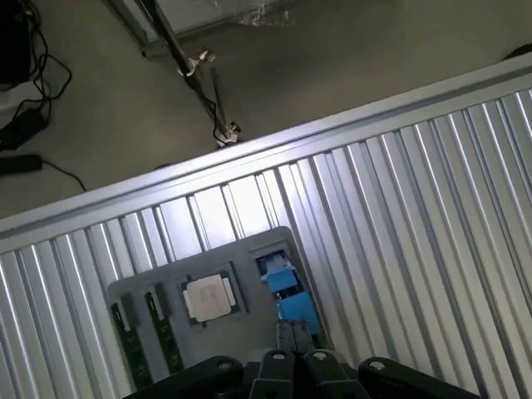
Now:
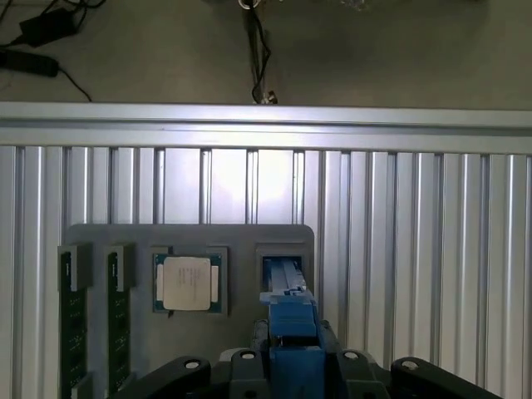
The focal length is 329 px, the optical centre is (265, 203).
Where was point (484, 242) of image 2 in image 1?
[418, 193]
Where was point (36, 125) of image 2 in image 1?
[60, 219]
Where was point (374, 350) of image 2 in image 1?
[364, 301]
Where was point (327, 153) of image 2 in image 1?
[280, 168]
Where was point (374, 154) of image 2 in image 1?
[314, 157]
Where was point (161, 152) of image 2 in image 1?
[157, 208]
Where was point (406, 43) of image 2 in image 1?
[337, 36]
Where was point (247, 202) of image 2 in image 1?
[232, 223]
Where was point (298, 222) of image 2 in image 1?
[275, 225]
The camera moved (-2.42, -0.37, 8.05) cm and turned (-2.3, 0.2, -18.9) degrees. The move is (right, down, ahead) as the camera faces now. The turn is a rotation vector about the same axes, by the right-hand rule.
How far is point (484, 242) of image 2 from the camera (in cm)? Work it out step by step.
Same point in image 1: (418, 193)
Lens distortion: small
Corrected for the turn = (418, 193) rotated by (2.3, -0.2, 18.9) degrees = (414, 230)
Shift in x = 414 - 484 = -70 px
Pixels from centre = 414 - 265 = 149 px
Depth = (focal length * move right - pixels from centre * move ahead) / shift = (329 * (-2.42) - 149 * 8.05) / (-70) = (-796.18 - 1199.45) / (-70) = -1995.63 / (-70) = 28.5 cm
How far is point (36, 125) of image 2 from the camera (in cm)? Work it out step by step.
Same point in image 1: (60, 219)
Lens distortion: small
Corrected for the turn = (60, 219) rotated by (2.3, -0.2, 18.9) degrees = (66, 138)
Shift in x = 66 - 36 = 30 px
Pixels from centre = 66 - 265 = -199 px
Depth = (focal length * move right - pixels from centre * move ahead) / shift = (329 * (-2.42) - (-199) * 8.05) / 30 = (-796.18 - (-1601.95)) / 30 = 805.77 / 30 = 26.9 cm
